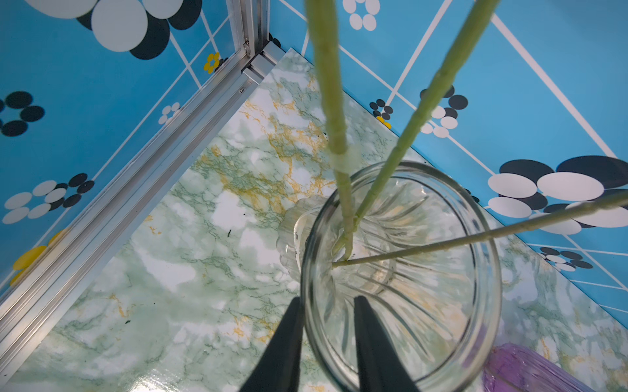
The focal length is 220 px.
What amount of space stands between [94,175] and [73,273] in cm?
10.0

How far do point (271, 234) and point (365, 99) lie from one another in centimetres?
23.6

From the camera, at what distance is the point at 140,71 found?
22.1 cm

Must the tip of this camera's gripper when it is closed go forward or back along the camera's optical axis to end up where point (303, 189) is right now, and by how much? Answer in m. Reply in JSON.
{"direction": "forward", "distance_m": 0.213}

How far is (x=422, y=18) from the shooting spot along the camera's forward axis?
0.221m

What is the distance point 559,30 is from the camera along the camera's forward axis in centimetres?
17.4

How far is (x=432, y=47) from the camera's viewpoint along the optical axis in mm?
237

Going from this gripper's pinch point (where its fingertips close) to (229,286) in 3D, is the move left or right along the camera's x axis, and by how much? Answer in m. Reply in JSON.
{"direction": "left", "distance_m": 0.115}

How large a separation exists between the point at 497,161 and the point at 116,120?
468 millimetres

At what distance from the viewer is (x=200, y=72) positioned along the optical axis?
296mm

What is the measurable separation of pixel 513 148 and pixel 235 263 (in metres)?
0.374

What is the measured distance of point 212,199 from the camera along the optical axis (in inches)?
10.81

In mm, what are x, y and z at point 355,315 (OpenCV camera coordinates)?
(11, 45, 81)

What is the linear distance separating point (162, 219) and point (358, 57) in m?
0.310

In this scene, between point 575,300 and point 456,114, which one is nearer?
point 456,114

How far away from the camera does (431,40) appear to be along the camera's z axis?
0.763 ft

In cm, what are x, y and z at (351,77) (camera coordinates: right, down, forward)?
(4.0, -14.9, 32.8)

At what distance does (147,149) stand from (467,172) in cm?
46.9

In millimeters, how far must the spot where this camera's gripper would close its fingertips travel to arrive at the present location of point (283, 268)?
204

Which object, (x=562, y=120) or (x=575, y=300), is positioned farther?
(x=575, y=300)

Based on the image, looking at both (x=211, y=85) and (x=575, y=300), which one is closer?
(x=211, y=85)

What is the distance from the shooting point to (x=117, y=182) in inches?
10.87

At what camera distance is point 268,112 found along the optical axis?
311mm

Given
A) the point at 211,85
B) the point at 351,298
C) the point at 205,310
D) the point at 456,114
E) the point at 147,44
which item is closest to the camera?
the point at 351,298

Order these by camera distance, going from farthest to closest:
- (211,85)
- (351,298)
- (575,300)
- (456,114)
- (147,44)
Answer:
(575,300), (211,85), (456,114), (147,44), (351,298)

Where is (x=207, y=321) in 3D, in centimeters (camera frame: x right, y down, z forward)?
(-13.5, 14.9, 25.4)

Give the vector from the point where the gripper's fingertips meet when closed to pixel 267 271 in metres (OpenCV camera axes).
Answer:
(-0.073, 0.054, 0.184)
